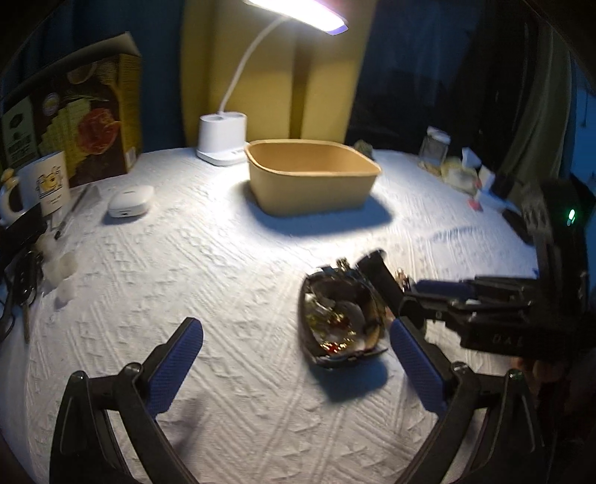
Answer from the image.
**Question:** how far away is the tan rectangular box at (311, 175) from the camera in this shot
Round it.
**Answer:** About 22 cm

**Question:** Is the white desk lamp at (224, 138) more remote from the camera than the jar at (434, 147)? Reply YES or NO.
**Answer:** NO

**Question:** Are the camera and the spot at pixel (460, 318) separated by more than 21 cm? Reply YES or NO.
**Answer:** NO

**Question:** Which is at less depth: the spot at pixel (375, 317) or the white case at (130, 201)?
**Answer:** The spot at pixel (375, 317)

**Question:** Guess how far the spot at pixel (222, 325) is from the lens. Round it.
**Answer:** About 15 cm

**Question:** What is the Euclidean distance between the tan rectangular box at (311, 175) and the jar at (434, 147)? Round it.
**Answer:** About 45 cm

